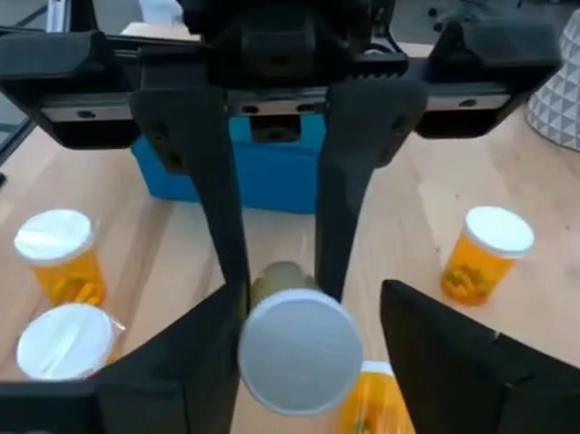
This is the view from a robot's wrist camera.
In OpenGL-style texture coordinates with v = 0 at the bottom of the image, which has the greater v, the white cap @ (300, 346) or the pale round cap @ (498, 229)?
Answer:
the pale round cap
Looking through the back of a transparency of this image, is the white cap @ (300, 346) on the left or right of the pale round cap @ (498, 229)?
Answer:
right
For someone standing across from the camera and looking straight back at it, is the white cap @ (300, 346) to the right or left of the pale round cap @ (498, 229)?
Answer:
right
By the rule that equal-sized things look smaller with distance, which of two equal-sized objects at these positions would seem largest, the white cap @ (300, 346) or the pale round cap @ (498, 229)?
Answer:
the white cap
